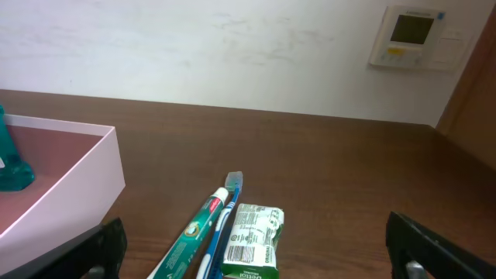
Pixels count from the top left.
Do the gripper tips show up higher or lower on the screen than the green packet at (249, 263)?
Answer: higher
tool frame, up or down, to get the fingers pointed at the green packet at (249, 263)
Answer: down
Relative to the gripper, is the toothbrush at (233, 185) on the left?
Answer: yes
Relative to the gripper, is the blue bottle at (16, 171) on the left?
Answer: yes
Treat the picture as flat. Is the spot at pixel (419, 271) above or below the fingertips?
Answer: below
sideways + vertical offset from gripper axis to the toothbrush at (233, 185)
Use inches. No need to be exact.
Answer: left by 1 inch and down by 5 inches
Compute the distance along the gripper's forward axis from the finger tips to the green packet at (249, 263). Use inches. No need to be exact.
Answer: 4 inches
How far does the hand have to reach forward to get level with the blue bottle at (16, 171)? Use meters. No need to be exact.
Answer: 0.19 meters
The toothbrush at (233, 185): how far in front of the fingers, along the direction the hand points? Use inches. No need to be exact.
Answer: 9 inches
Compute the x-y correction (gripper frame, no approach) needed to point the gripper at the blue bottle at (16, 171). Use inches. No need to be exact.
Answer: left by 11 inches and down by 4 inches
